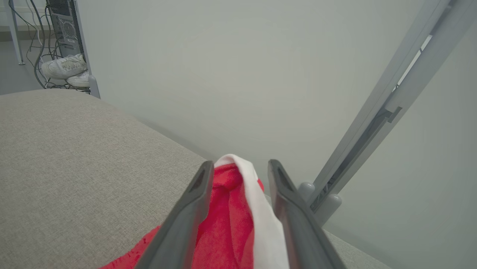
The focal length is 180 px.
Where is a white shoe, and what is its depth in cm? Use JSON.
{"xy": [65, 67], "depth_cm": 91.4}
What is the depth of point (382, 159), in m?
0.407
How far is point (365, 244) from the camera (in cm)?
52.1
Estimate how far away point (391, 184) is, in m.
0.418
